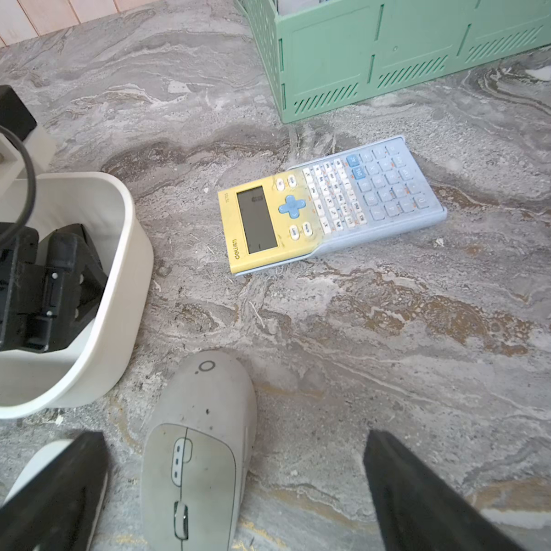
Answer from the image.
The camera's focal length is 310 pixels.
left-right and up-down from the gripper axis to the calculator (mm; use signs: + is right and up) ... 86, 26
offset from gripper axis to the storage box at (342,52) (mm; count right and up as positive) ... 89, 127
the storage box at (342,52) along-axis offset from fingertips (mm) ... 255
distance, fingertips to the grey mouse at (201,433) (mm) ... 89
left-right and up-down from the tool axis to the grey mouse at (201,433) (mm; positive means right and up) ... -21, -66
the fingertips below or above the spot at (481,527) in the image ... above
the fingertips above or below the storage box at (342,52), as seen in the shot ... below
